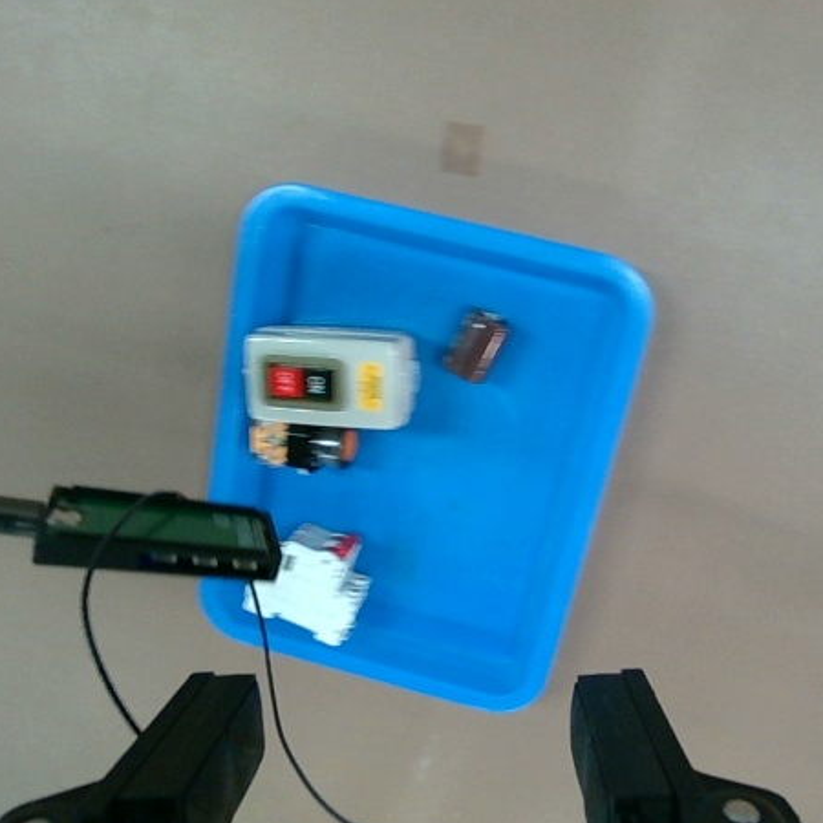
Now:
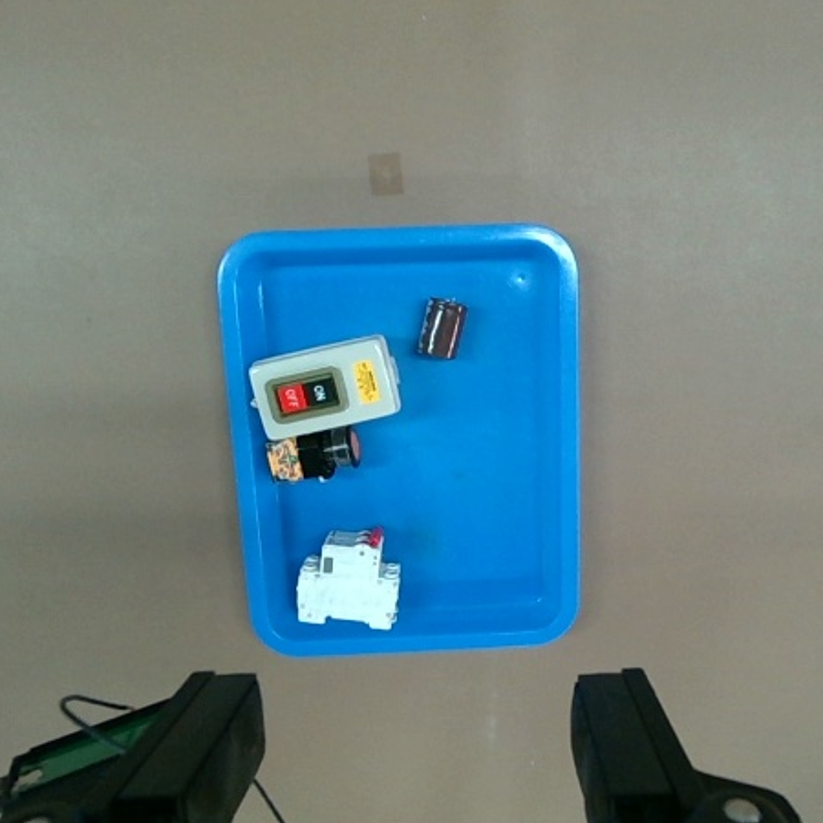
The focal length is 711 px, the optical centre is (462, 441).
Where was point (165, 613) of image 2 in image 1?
hidden
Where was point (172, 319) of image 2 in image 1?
[191, 252]
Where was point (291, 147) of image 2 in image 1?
[362, 90]
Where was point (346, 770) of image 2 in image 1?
[265, 759]
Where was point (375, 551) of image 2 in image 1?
[342, 562]
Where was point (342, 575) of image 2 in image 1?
[301, 577]
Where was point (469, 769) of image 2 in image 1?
[388, 799]
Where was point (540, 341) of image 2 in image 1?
[588, 388]
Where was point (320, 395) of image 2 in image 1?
[318, 388]
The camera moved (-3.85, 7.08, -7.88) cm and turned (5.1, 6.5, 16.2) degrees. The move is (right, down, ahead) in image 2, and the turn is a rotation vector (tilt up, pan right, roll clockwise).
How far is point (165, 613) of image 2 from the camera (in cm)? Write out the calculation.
In image 1: hidden, so can't triangulate
Depth ≈ 59.1 cm
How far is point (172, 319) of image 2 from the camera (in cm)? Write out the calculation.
In image 1: (191, 252)
Lens distortion: small
Without the rotation = (191, 252) rotated by (-5.1, -6.5, -16.2) degrees = (64, 406)
Disparity in x = 64 - 172 = -108 px
Pixels from centre = 64 - 462 = -398 px
Depth = (focal length · move right - pixels from centre · move ahead) / disparity = (711 · (-3.85) - (-398) · (-7.88)) / (-108) = (-2737.35 - 3136.24) / (-108) = -5873.59 / (-108) = 54.4 cm
